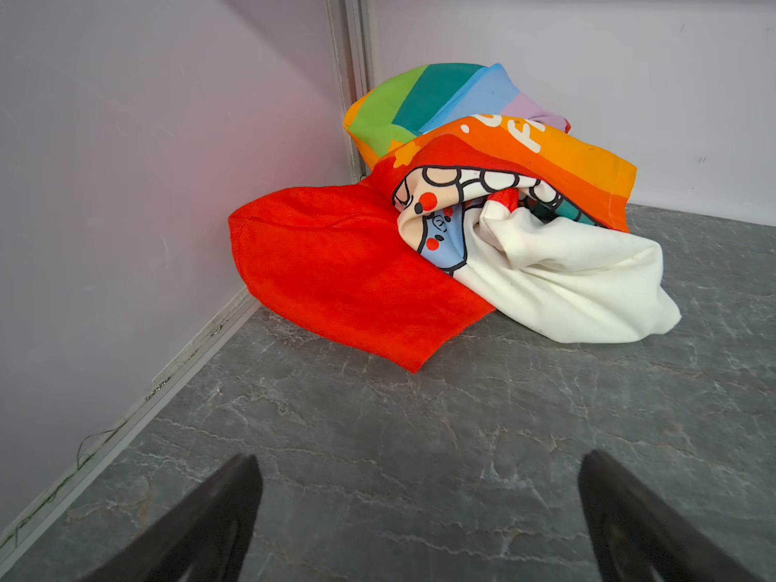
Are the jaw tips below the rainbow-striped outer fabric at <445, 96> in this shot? yes
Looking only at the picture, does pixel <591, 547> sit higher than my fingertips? no
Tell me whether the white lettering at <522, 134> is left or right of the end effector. right
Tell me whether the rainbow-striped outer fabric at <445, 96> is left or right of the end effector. right
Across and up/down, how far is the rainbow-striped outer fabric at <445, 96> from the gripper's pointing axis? right by 3.3cm; up by 9.9cm
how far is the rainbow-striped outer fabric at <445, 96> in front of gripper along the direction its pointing roughly 27.4cm
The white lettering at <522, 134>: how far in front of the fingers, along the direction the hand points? roughly 23.5cm
